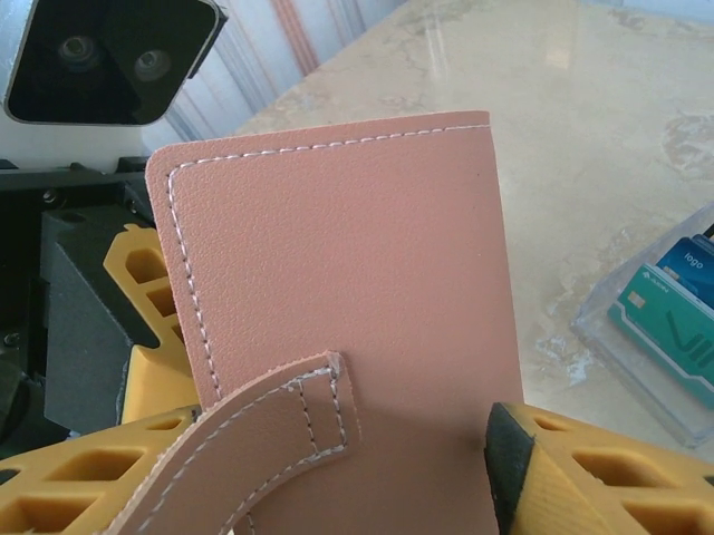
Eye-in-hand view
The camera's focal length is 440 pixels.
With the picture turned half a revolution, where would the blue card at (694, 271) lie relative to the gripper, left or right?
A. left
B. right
A

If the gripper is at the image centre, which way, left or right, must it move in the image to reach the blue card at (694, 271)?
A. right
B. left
A

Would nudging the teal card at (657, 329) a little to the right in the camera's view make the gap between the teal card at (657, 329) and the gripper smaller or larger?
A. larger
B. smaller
A

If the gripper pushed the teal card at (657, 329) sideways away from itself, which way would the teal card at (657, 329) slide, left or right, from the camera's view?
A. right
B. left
A

